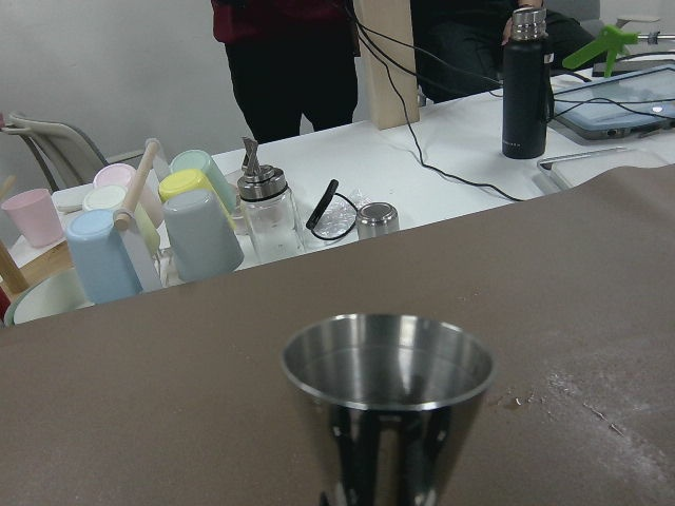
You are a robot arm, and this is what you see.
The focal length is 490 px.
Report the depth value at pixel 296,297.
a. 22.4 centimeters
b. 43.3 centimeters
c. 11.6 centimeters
b. 43.3 centimeters
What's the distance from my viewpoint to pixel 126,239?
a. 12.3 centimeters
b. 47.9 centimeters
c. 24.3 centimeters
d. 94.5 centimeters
b. 47.9 centimeters
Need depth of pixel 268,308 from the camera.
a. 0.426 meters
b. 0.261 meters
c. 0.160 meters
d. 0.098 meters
a. 0.426 meters
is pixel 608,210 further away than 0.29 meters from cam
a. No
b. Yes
b. Yes
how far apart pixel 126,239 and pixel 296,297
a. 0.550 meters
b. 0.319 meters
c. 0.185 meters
c. 0.185 meters
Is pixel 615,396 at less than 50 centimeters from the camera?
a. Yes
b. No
a. Yes
